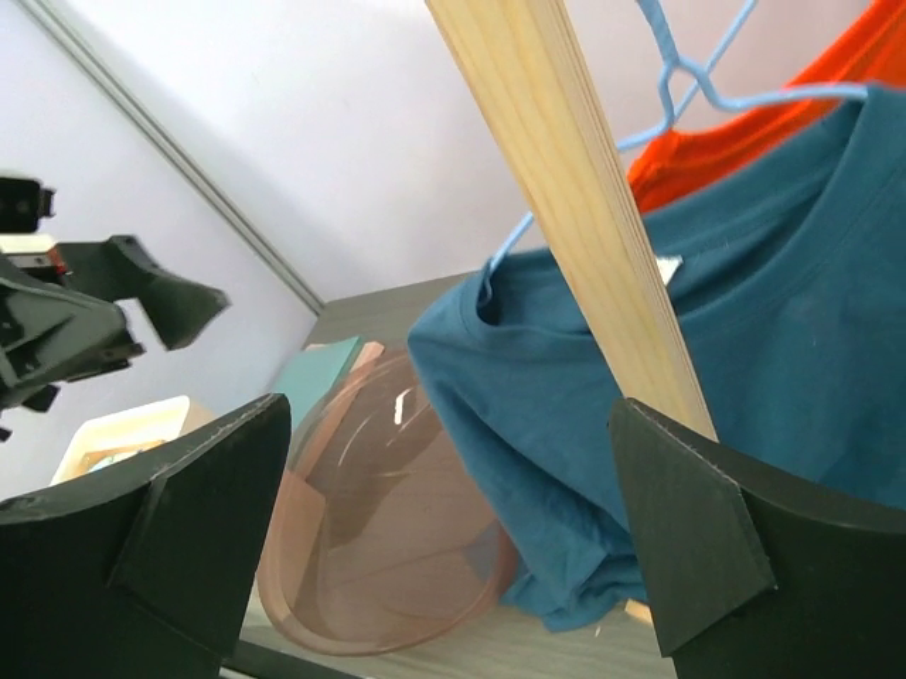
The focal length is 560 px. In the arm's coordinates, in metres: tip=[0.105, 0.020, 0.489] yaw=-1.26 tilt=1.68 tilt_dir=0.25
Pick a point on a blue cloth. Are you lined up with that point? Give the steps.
Blue cloth: pixel (787, 289)
Going straight down, the gripper lands: below the image
Gap right in the image ≈ 0.117 m
Gap up in the image ≈ 0.108 m
Image right, in the arm's axes = (cos(yaw), sin(yaw)) = (cos(-1.26), sin(-1.26)) = (0.306, -0.952)
Image up, in the arm's axes = (-sin(yaw), cos(yaw)) = (0.952, 0.306)
Move = gap right × image right + gap up × image up = 0.117 × (0.306, -0.952) + 0.108 × (0.952, 0.306) = (0.139, -0.078) m
Target = tip + move = (0.105, 0.020) + (0.139, -0.078) = (0.244, -0.058) m
Length of the move = √(0.139² + (-0.078)²) = 0.159 m
Lined up (within 0.02 m)? 0.159 ≥ 0.02, so no
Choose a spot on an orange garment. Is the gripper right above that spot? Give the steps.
Orange garment: pixel (684, 161)
Going straight down, the gripper lands: below the image
Gap right in the image ≈ 0.104 m
Gap up in the image ≈ 0.213 m
Image right, in the arm's axes = (cos(yaw), sin(yaw)) = (cos(-1.26), sin(-1.26)) = (0.306, -0.952)
Image up, in the arm's axes = (-sin(yaw), cos(yaw)) = (0.952, 0.306)
Move = gap right × image right + gap up × image up = 0.104 × (0.306, -0.952) + 0.213 × (0.952, 0.306) = (0.235, -0.034) m
Target = tip + move = (0.105, 0.020) + (0.235, -0.034) = (0.340, -0.014) m
Length of the move = √(0.235² + (-0.034)²) = 0.237 m
Lined up (within 0.02 m)? 0.237 ≥ 0.02, so no
